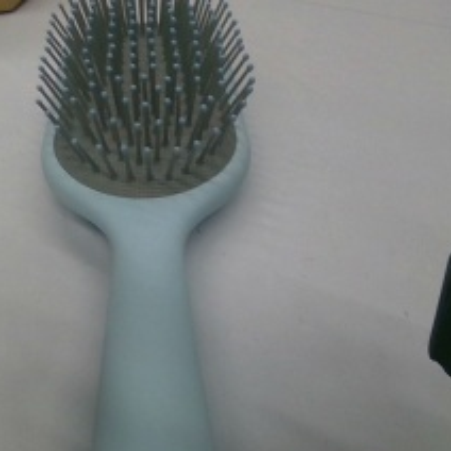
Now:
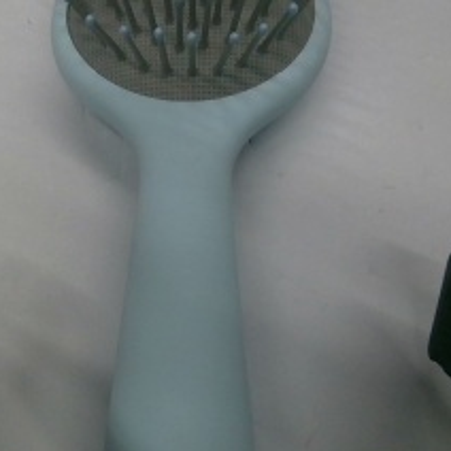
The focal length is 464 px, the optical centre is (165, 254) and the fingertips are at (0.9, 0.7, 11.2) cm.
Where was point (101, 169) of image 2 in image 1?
[80, 257]
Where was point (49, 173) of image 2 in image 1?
[37, 261]
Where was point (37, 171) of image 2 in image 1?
[26, 260]
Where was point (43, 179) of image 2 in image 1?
[32, 266]
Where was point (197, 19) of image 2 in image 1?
[150, 143]
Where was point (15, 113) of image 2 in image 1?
[9, 218]
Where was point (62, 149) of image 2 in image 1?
[48, 243]
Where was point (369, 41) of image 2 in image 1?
[281, 159]
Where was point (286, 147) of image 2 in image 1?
[225, 234]
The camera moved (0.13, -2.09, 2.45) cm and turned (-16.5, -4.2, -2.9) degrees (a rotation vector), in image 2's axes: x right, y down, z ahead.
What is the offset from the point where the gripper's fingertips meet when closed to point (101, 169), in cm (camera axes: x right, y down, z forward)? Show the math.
Same point in image 1: (80, 257)
Lens distortion: small
With the camera's turn undone = (80, 257) rotated by (16.5, 4.2, 2.9) degrees = (116, 117)
Disparity in y = 117 - 169 = -52 px
Pixels from centre = 117 - 254 = -137 px
Depth = (focal length * move down - pixels from centre * move ahead) / disparity = (464 * (-2.09) - (-137) * 2.45) / (-52) = (-969.76 - (-335.65)) / (-52) = -634.11 / (-52) = 12.2 cm
Right of the camera = (x - centre x) * depth / focal length = (101 - 165) * 12.2 / 464 = -1.7 cm
Down from the camera = (y - centre y) * depth / focal length = (169 - 254) * 12.2 / 464 = -2.2 cm
Offset = (right, down, depth) - fingertips = (-1.7, -2.2, 12.2) - (0.9, 0.7, 11.2) = (-2.6, -2.9, 1.0) cm
Would the fingertips close on that exact spot? no
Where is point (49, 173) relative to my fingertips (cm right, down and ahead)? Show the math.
Same point in image 1: (37, 261)
Lens distortion: small
With the camera's turn undone = (37, 261) rotated by (16.5, 4.2, 2.9) degrees = (72, 119)
Disparity in y = 119 - 173 = -54 px
Pixels from centre = 119 - 254 = -135 px
Depth = (focal length * move down - pixels from centre * move ahead) / disparity = (464 * (-2.09) - (-135) * 2.45) / (-54) = (-969.76 - (-330.75)) / (-54) = -639.01 / (-54) = 11.8 cm
Right of the camera = (x - centre x) * depth / focal length = (49 - 165) * 11.8 / 464 = -3.0 cm
Down from the camera = (y - centre y) * depth / focal length = (173 - 254) * 11.8 / 464 = -2.1 cm
Offset = (right, down, depth) - fingertips = (-3.0, -2.1, 11.8) - (0.9, 0.7, 11.2) = (-3.9, -2.8, 0.6) cm
Would the fingertips close on that exact spot? no
